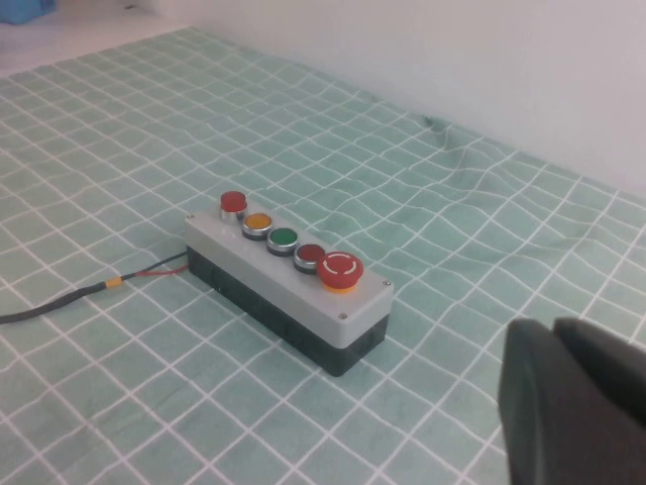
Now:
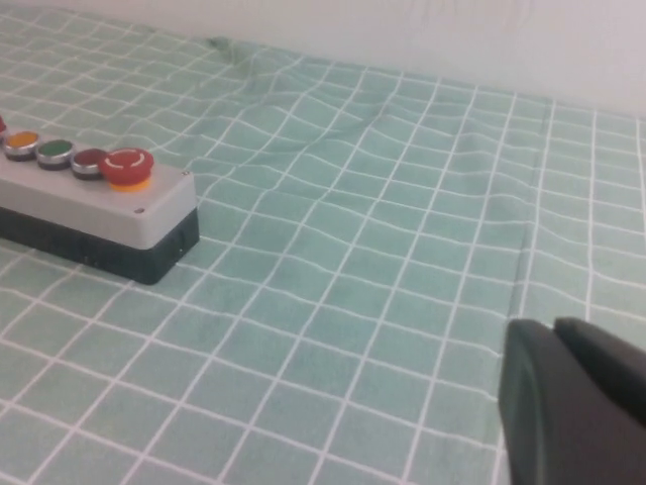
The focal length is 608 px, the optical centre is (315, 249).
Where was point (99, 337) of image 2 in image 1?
[286, 419]
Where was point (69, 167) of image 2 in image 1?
[291, 256]
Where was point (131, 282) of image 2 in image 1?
[319, 369]
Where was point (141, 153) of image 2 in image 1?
[354, 260]
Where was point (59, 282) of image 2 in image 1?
[262, 353]
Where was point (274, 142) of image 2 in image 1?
[470, 246]
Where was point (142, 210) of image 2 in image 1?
[345, 316]
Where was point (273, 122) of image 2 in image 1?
[472, 224]
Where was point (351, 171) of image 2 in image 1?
[544, 297]
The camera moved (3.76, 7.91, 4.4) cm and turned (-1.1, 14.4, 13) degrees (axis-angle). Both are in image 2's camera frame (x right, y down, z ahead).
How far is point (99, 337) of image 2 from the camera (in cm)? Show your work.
Match in image 1: (286, 419)
Lens distortion: small
Corrected for the turn = (286, 419) rotated by (1.1, -14.4, -13) degrees = (170, 432)
Disparity in y = 432 - 337 = 95 px
Pixels from centre = 432 - 249 = 183 px
Depth = (focal length * move down - pixels from centre * move ahead) / disparity = (608 * 7.91 - 183 * 4.4) / 95 = (4809.28 - 805.2) / 95 = 4004.08 / 95 = 42.1 cm
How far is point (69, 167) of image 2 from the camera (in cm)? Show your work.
Match in image 1: (291, 256)
Lens distortion: small
Corrected for the turn = (291, 256) rotated by (1.1, -14.4, -13) degrees = (135, 268)
Disparity in y = 268 - 167 = 101 px
Pixels from centre = 268 - 249 = 19 px
Depth = (focal length * move down - pixels from centre * move ahead) / disparity = (608 * 7.91 - 19 * 4.4) / 101 = (4809.28 - 83.6) / 101 = 4725.68 / 101 = 46.8 cm
